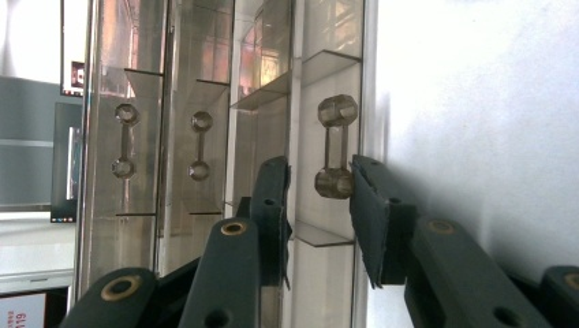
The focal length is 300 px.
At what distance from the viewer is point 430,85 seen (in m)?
0.09

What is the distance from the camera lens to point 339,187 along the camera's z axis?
90mm

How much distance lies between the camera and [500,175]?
0.228 feet

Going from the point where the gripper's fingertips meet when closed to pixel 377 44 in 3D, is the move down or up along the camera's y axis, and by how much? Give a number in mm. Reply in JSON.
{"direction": "up", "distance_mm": 52}

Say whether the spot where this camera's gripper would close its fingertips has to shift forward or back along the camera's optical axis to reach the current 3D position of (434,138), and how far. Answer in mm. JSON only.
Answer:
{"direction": "back", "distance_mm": 27}

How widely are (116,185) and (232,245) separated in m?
0.11

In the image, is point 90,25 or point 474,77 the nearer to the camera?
point 474,77

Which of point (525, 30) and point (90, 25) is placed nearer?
point (525, 30)

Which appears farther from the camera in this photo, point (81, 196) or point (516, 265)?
point (81, 196)

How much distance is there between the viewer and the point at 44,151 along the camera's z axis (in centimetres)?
172.6

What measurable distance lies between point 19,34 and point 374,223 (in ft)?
7.98

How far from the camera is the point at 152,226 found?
0.15 meters

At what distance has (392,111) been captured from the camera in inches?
4.03

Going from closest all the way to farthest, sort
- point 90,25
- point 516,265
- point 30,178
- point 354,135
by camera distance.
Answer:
point 516,265 → point 354,135 → point 90,25 → point 30,178

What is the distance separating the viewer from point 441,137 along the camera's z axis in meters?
0.09

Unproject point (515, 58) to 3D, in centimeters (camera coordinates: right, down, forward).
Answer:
(5.2, -2.4, 6.7)

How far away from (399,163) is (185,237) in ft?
0.38

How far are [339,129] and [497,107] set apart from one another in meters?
0.04

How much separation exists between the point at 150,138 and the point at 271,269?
0.356ft

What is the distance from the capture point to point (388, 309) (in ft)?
0.33

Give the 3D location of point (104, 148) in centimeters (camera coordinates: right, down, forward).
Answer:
(-8.8, -0.8, 13.9)

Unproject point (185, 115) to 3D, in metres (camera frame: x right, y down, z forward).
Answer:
(-0.055, -0.025, 0.154)

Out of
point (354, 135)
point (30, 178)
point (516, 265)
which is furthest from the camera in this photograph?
point (30, 178)

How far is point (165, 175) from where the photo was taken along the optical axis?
15.2cm

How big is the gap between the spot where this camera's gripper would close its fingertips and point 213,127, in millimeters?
74

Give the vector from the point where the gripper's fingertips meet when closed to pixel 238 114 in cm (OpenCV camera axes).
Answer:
(-3.8, -3.5, 5.2)

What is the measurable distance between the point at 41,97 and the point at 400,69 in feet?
7.28
